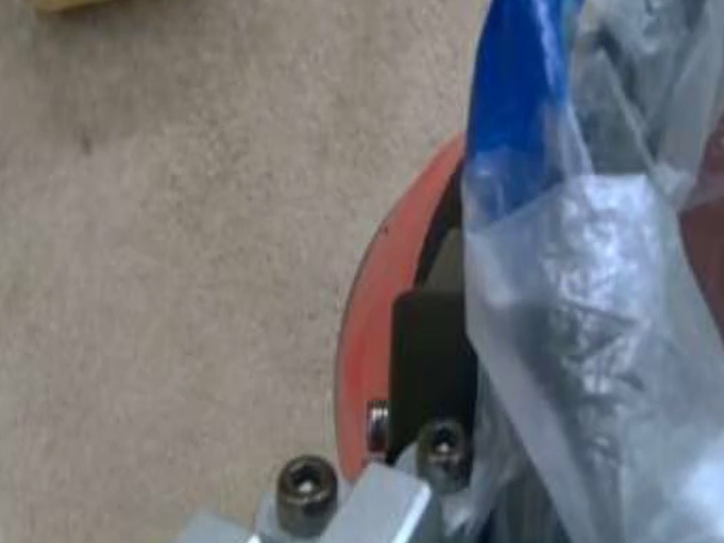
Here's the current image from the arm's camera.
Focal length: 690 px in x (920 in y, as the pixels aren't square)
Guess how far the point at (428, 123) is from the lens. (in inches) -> 22.0
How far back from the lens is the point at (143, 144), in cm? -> 49.2
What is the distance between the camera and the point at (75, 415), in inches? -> 17.5
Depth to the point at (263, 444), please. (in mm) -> 470
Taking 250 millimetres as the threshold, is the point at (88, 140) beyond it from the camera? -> yes
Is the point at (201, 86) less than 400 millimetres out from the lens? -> no
